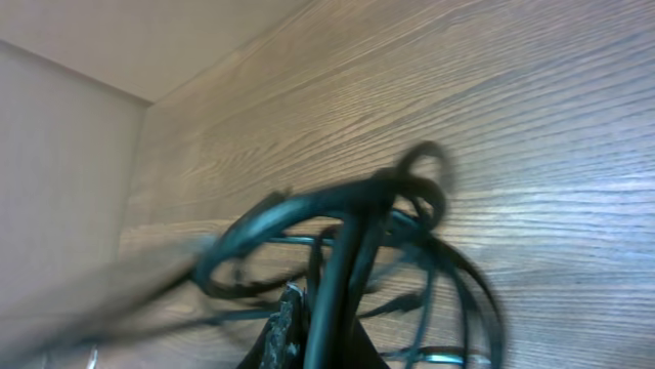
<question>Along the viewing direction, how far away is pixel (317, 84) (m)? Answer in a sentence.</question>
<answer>Pixel (317, 84) sits 0.522 metres from the camera.</answer>
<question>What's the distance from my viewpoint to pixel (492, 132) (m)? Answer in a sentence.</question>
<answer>The distance between the lens and pixel (492, 132) is 0.331 metres.</answer>
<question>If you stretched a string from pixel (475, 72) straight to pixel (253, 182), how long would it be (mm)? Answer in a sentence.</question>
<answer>The estimated distance from pixel (253, 182) to pixel (475, 72) is 379 millimetres.</answer>
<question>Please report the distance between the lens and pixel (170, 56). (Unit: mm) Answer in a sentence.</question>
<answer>The z-distance from the camera to pixel (170, 56) is 780 millimetres.</answer>
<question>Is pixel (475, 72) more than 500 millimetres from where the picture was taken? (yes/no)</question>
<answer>No</answer>
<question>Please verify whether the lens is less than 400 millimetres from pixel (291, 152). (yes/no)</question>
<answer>No</answer>
